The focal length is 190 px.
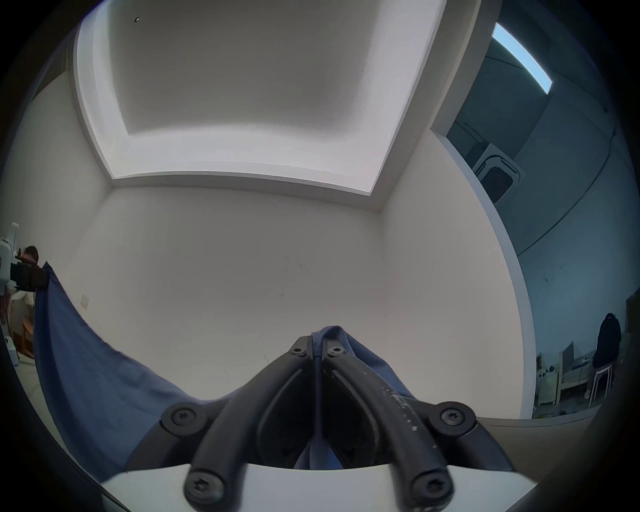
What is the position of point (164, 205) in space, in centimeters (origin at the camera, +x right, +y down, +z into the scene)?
(-143.4, -47.3, 131.7)

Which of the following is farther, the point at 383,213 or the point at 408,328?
the point at 383,213

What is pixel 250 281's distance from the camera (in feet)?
3.678

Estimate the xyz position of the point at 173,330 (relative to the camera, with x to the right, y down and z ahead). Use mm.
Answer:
(-901, 456, 876)

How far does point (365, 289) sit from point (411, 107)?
3.863 feet

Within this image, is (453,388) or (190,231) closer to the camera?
(453,388)

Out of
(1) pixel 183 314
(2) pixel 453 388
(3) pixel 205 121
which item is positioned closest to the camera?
(2) pixel 453 388

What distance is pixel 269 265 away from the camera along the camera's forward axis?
119.2 cm

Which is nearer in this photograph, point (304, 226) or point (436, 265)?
point (436, 265)

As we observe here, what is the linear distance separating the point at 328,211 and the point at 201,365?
4.562ft

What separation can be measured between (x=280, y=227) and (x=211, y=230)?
1.740 feet

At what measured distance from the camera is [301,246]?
4.251 feet

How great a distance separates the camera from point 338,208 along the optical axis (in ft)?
4.987

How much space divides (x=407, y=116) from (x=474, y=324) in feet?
3.650

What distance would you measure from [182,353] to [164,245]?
2.693ft

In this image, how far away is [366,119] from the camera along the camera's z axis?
109.7 cm

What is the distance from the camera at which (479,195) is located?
517mm

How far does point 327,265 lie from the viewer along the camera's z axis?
49.26 inches

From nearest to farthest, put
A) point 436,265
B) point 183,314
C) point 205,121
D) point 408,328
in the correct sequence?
point 436,265 → point 408,328 → point 183,314 → point 205,121

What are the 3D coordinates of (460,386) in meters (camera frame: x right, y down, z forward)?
(0.464, 0.430, 0.410)

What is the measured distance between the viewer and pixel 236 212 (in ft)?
4.489

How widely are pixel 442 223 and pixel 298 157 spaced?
3.994ft

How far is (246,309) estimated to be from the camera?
1033 mm
